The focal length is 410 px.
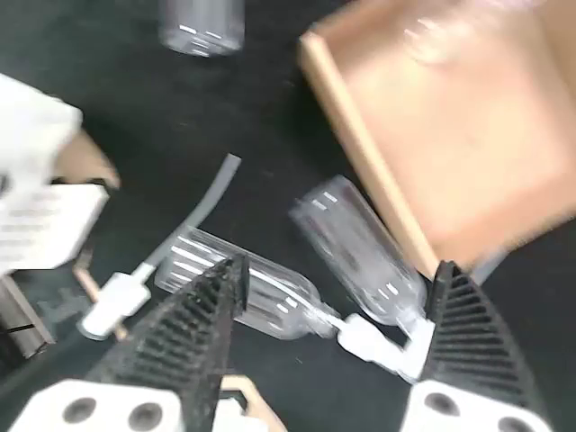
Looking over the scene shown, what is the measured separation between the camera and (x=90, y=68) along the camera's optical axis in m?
0.263

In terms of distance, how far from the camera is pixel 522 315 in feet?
0.949

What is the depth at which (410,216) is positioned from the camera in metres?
0.218

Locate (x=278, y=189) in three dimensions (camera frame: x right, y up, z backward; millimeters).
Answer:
(-2, 15, -275)

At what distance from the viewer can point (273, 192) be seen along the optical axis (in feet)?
0.903

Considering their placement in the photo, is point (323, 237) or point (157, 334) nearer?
point (157, 334)

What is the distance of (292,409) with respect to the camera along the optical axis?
0.955 ft

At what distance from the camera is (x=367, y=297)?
26.1 cm

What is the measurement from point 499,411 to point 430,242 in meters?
0.220

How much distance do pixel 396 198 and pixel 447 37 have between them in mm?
131

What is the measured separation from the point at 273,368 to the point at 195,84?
7.92 inches

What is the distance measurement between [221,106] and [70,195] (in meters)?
0.113

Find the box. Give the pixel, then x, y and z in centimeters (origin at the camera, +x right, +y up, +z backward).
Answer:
(468, 136), at (12.5, 5.0, -27.5)

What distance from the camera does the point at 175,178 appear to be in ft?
0.893

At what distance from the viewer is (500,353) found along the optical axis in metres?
0.086

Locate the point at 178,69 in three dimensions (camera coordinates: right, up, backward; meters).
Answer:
(-0.067, 0.092, -0.265)

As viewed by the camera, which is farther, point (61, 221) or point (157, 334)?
point (61, 221)
